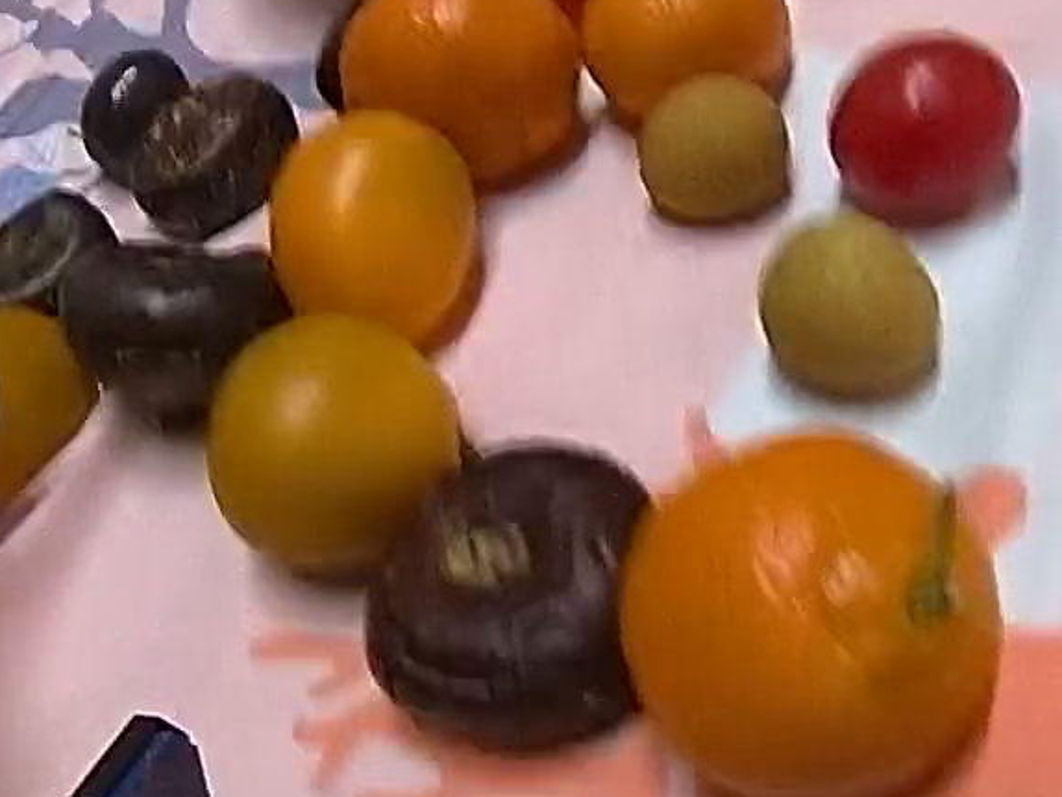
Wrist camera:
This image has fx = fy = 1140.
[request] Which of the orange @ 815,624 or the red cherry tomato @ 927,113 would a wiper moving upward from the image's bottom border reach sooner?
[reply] the orange
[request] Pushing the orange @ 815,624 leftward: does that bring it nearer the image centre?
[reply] yes
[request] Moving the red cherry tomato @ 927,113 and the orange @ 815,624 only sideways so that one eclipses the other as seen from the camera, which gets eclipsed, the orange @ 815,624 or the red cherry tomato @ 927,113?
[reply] the red cherry tomato
